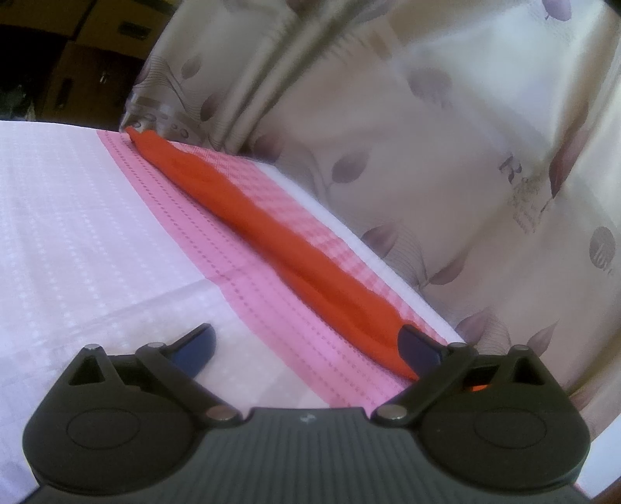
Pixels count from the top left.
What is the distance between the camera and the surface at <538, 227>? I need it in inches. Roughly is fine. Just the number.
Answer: 15
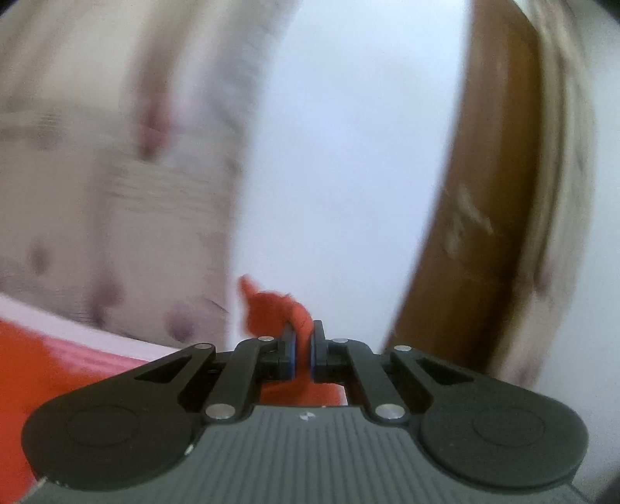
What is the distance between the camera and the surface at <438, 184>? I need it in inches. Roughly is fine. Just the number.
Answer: 26
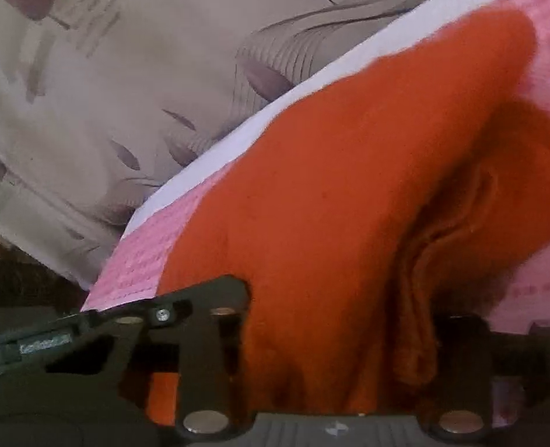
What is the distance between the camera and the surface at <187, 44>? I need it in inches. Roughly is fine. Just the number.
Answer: 20
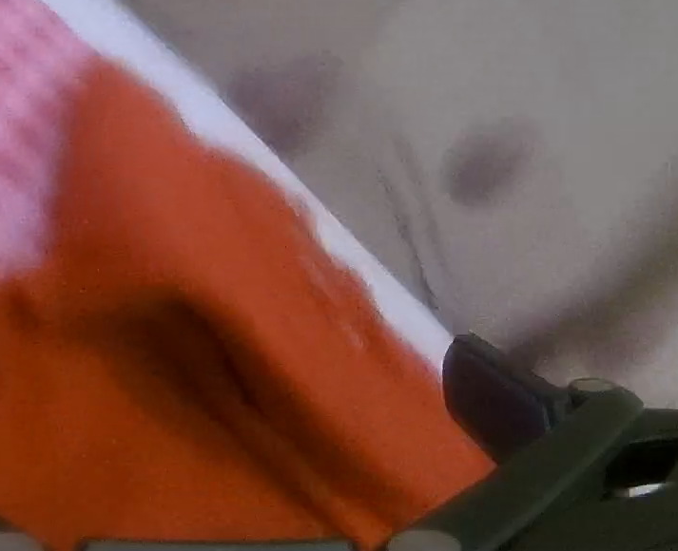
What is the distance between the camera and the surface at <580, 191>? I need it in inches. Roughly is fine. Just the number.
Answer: 20
